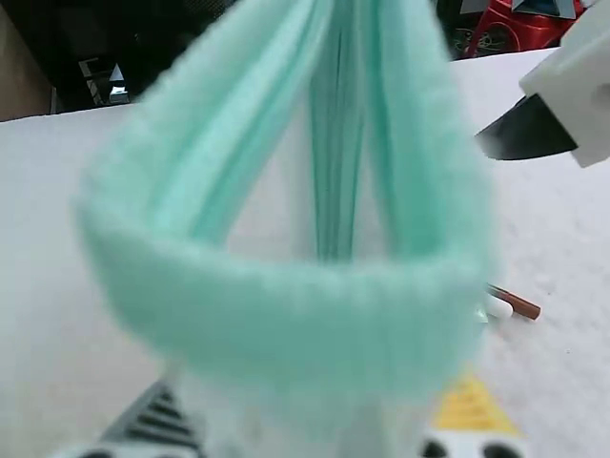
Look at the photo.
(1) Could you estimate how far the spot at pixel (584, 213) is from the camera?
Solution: Roughly 330mm.
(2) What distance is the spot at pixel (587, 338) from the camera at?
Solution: Roughly 259mm.
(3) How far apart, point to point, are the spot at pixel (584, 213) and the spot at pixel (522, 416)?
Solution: Roughly 181mm.
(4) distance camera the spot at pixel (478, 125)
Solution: Roughly 409mm.
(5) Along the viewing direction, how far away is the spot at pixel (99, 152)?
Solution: Roughly 383mm.
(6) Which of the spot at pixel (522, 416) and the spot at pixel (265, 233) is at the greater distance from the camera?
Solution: The spot at pixel (265, 233).
